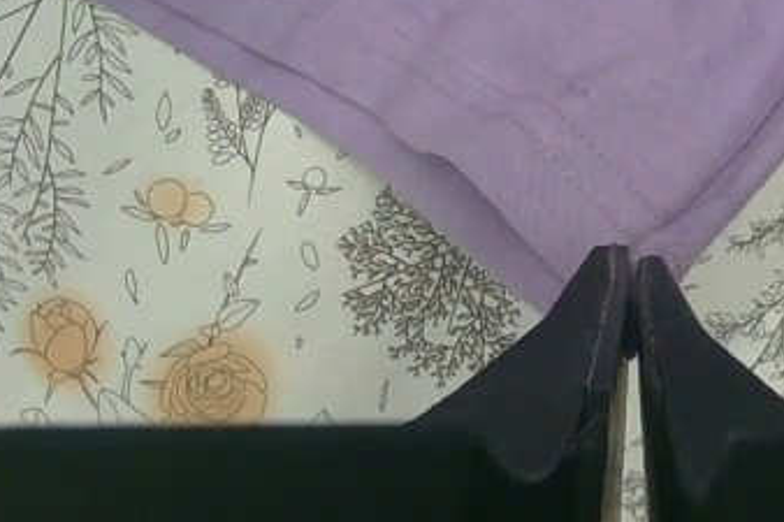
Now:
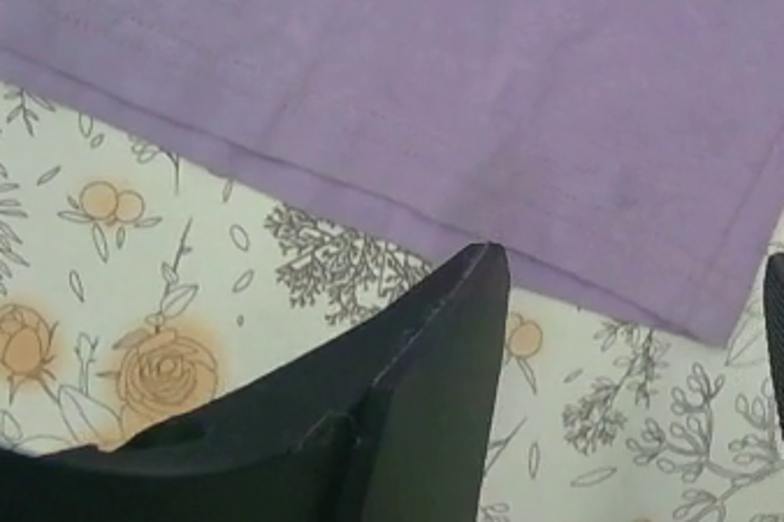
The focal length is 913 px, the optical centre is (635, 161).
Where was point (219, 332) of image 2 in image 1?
[274, 353]
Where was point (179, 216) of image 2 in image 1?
[249, 226]
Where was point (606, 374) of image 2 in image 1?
hidden
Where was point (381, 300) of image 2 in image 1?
[450, 338]
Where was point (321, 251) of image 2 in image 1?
[393, 279]
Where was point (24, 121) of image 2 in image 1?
[99, 106]
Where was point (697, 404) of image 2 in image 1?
hidden
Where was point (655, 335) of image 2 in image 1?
hidden
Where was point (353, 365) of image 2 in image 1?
on the gripper
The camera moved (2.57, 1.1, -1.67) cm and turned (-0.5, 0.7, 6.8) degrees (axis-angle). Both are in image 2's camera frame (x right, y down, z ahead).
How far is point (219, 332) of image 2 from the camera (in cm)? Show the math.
Same point in image 1: (274, 353)
Lens distortion: small
With the camera's turn undone = (274, 353) rotated by (0.5, -0.7, -6.8) degrees = (287, 388)
Disparity in x = 287 - 219 = 68 px
Pixels from centre = 287 - 635 = -348 px
Depth = (focal length × move right - pixels from centre × move ahead) / disparity = (913 × 2.57 - (-348) × (-1.67)) / 68 = (2346.41 - 581.16) / 68 = 1765.25 / 68 = 26.0 cm
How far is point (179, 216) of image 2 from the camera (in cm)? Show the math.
Same point in image 1: (249, 226)
Lens distortion: small
With the camera's turn undone = (249, 226) rotated by (0.5, -0.7, -6.8) degrees = (246, 264)
Disparity in x = 246 - 179 = 67 px
Pixels from centre = 246 - 635 = -389 px
Depth = (focal length × move right - pixels from centre × move ahead) / disparity = (913 × 2.57 - (-389) × (-1.67)) / 67 = (2346.41 - 649.63) / 67 = 1696.78 / 67 = 25.3 cm
